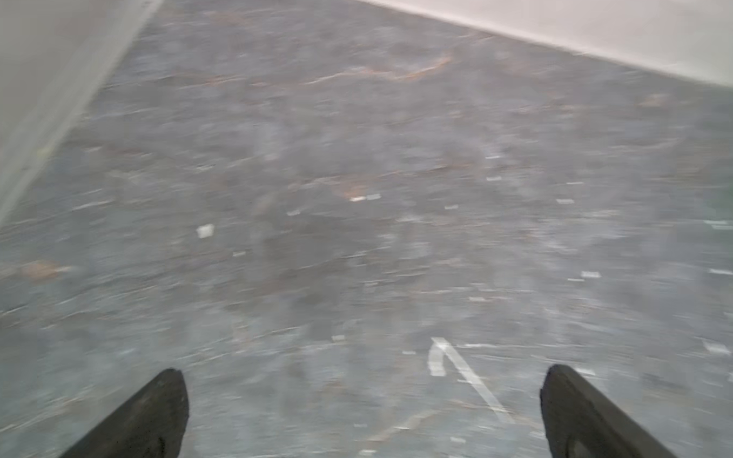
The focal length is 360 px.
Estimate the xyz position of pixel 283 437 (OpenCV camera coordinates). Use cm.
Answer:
(-5.4, 12.4, 24.9)

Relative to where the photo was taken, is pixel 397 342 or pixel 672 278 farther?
pixel 672 278

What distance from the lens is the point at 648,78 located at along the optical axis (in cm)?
45.4

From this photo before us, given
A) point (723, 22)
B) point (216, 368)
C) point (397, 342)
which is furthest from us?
point (723, 22)

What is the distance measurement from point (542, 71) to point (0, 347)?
55.4cm

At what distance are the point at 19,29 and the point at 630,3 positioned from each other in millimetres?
671

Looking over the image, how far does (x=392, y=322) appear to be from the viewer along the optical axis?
28.7 cm

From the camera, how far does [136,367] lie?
0.829ft

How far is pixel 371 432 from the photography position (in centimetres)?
25.7

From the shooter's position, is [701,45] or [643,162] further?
[701,45]

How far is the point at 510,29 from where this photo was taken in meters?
0.463

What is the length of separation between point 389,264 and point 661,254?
0.858 feet

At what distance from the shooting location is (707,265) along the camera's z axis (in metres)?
0.348

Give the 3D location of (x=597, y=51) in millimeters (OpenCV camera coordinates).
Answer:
(310, -223, 466)

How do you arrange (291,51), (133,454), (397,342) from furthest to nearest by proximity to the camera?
(291,51) → (397,342) → (133,454)

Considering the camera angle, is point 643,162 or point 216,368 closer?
point 216,368

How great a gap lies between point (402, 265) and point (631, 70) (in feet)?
1.351

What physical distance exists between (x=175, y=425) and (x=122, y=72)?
370 millimetres

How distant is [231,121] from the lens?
1.118ft

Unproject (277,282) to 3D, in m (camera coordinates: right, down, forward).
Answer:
(-0.069, 0.037, 0.287)

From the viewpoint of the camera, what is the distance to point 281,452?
9.67 inches

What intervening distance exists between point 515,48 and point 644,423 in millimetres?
382

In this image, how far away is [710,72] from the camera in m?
0.479
